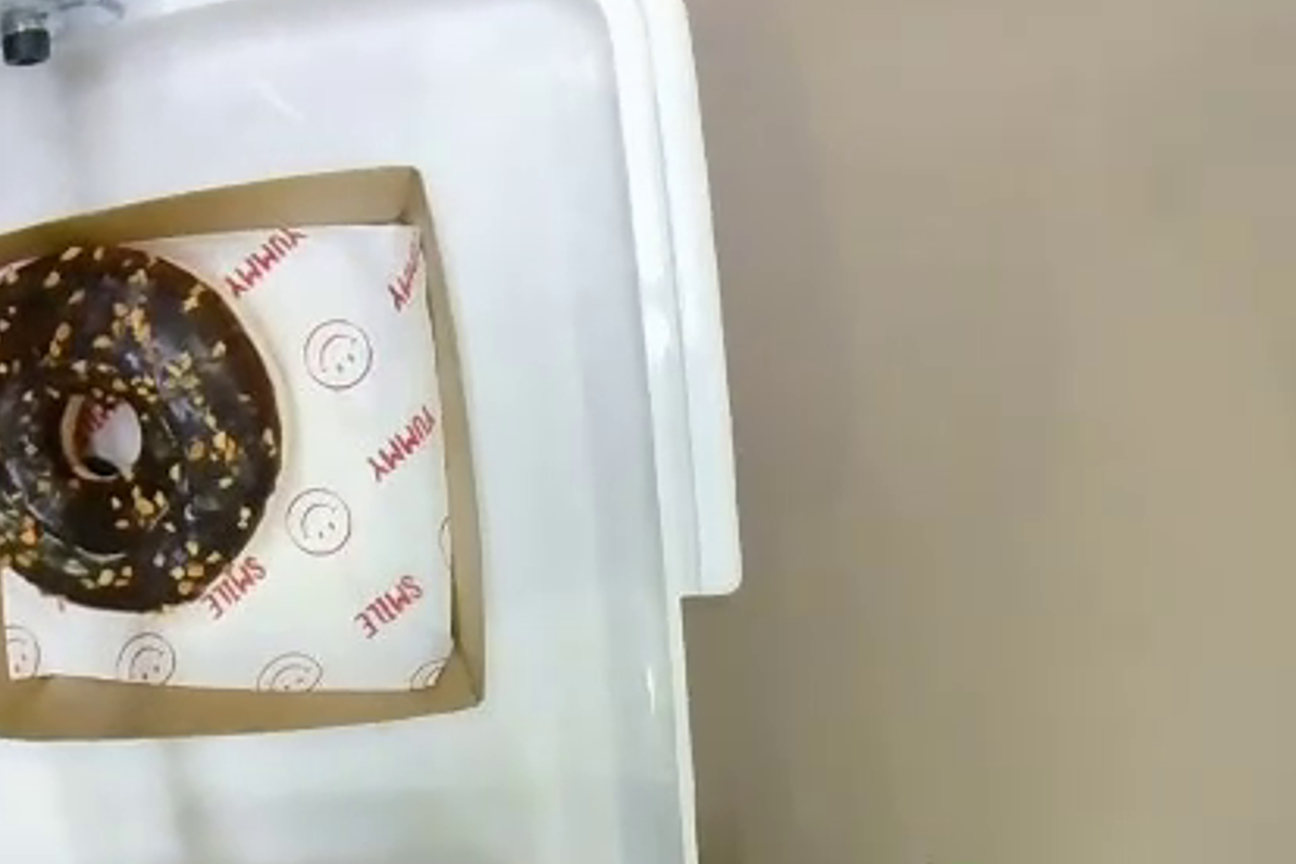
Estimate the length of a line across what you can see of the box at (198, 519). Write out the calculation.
True size ≈ 13.7 cm
Edges: (159, 201), (225, 729)
Size in the image = sqrt((225 - 159)^2 + (729 - 201)^2) = 532 px
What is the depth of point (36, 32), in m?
0.230
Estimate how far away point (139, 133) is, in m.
0.271
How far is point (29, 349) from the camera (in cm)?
26.1
